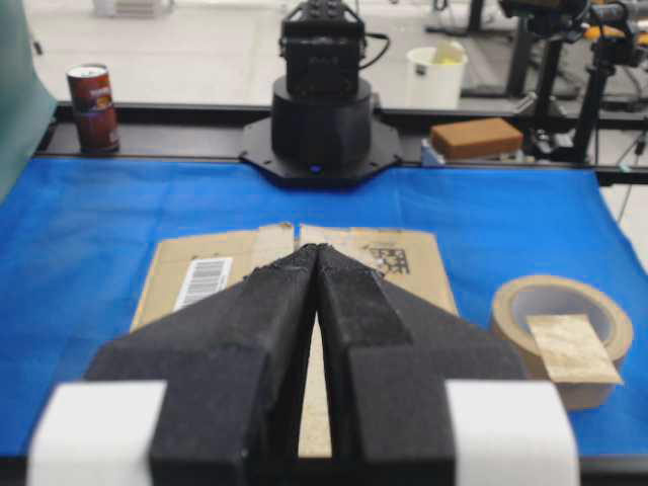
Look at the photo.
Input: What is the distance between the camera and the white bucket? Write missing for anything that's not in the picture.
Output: 279.6 cm.
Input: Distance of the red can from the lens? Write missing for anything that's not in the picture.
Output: 84.5 cm.
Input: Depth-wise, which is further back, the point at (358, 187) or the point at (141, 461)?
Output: The point at (358, 187).
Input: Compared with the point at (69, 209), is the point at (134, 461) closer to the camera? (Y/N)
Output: Y.
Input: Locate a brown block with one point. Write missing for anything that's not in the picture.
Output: (477, 138)
